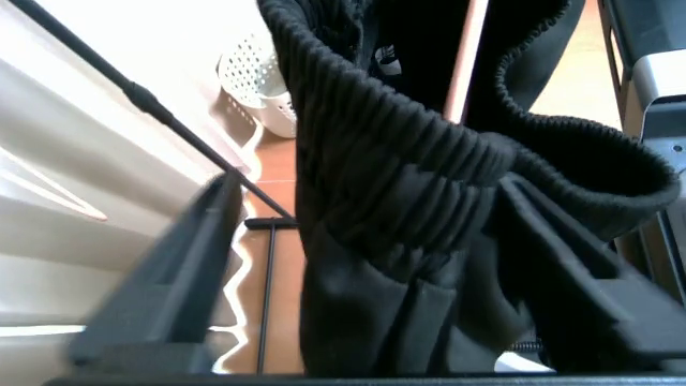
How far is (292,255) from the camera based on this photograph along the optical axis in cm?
128.3

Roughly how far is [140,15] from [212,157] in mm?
422

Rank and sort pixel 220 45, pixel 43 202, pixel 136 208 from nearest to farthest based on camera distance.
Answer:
pixel 43 202, pixel 136 208, pixel 220 45

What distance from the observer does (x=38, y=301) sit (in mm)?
587

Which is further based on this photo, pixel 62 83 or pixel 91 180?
pixel 91 180

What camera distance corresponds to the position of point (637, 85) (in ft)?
1.130

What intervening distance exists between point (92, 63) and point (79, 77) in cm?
32.5

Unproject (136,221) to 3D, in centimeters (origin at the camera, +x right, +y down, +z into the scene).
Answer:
(-48.7, 6.7, 83.3)

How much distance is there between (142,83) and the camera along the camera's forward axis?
0.852m

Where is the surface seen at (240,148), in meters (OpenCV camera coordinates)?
(-0.394, -0.180, 1.390)

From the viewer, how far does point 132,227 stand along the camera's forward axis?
79.9 centimetres

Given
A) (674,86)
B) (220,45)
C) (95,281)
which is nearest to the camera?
(674,86)

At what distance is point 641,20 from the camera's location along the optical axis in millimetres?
364

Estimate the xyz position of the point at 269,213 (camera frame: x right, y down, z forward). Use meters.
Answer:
(-0.273, 0.079, 1.363)

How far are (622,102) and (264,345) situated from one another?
117.4 centimetres

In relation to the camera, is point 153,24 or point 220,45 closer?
point 153,24

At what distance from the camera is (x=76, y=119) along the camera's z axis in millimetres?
663

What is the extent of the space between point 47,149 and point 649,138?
0.912m

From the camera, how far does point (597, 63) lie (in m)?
1.275

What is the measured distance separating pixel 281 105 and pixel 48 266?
2.551 feet

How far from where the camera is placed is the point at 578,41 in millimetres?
1332

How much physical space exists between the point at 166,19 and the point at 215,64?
29.6 centimetres

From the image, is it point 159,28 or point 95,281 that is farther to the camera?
point 159,28
